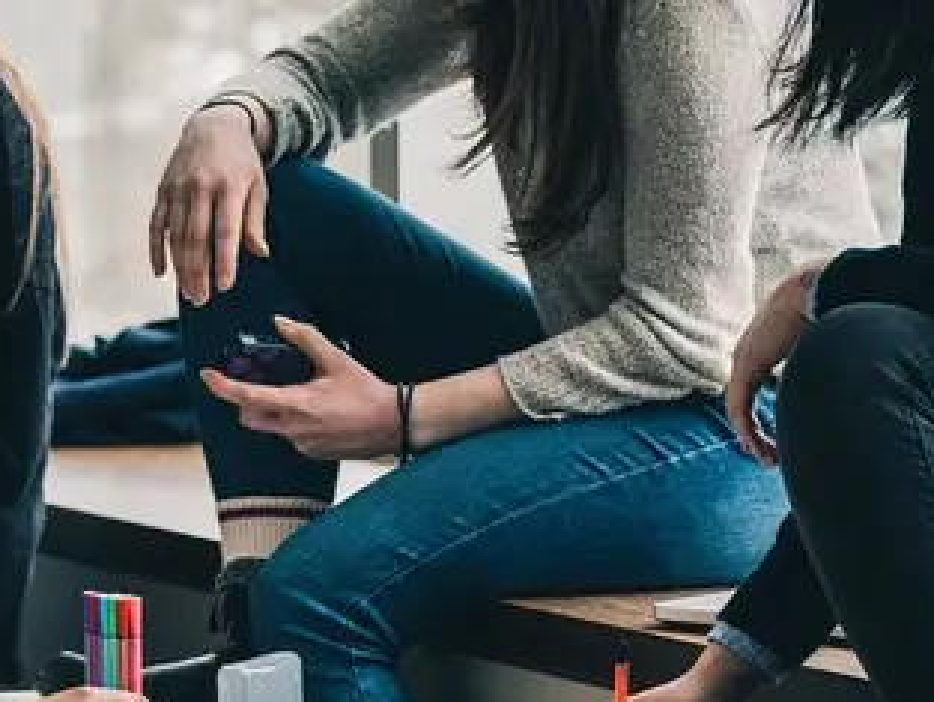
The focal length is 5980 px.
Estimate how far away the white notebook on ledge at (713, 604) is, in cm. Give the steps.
Endpoints: (653, 609), (842, 628)
Physical size ≈ 15.0 cm
Size in pixels = √((842 − 653)² + (628 − 609)²) = 190 px
Distance from the camera = focal length × physical size ÷ size in pixels = 5980 × 15.0 ÷ 190 = 472.1 cm
